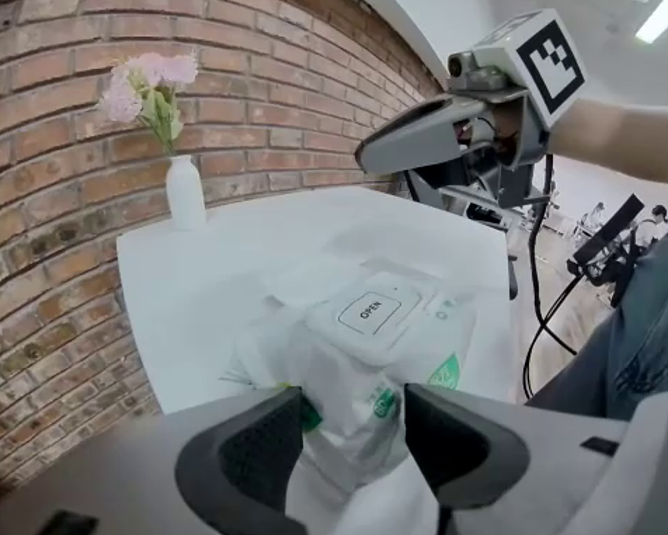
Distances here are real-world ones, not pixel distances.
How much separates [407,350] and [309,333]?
0.060 metres

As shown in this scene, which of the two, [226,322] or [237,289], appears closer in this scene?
[226,322]

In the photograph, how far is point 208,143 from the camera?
0.406m

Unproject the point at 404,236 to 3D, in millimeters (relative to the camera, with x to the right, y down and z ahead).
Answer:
(140, -63, 402)

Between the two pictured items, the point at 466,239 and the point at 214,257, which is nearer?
the point at 214,257

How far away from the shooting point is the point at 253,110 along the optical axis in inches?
17.46

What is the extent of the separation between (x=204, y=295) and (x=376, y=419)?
0.666 ft

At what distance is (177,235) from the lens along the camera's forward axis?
0.333 metres

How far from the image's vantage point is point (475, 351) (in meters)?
0.165

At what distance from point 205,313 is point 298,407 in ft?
0.460

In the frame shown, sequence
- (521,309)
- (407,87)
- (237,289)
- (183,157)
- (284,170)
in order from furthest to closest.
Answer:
1. (521,309)
2. (407,87)
3. (284,170)
4. (183,157)
5. (237,289)

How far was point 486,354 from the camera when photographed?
0.530 ft

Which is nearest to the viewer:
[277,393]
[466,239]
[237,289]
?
[277,393]

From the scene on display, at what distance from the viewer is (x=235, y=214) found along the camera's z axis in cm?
44.1

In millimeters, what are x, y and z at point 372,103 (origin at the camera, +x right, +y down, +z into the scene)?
(144, -681, 741)

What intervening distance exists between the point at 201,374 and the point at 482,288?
340mm

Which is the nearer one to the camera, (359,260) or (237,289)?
(237,289)

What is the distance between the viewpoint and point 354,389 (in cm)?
10.0

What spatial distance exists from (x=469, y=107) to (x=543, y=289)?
2.836 m

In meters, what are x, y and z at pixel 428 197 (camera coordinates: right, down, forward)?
(0.485, -0.371, 1.003)

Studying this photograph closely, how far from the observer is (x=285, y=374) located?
117mm

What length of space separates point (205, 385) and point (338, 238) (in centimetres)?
29.6

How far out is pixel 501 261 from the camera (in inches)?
13.76
